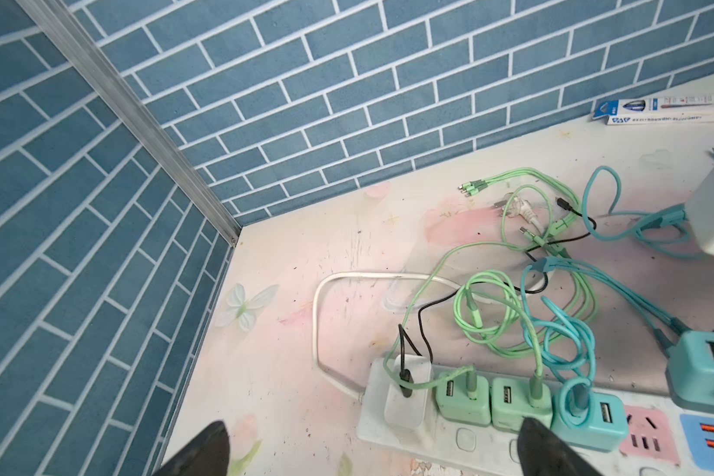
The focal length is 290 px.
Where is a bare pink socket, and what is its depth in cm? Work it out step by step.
Pixel: (648, 433)
Opposite edges: (648, 457), (656, 410)
Apparent size = √((656 − 648)² + (457 − 410)²) = 48 px
Actual size ≈ 3.4 cm
Distance = focal length × actual size ÷ apparent size = 290 × 3.4 ÷ 48 = 20.5 cm
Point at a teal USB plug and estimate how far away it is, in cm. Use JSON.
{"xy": [709, 370], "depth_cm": 15.5}
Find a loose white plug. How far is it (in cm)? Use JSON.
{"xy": [522, 209], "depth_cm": 41.3}
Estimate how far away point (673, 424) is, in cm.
21.9
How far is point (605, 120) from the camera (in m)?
0.497
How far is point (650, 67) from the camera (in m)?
0.506
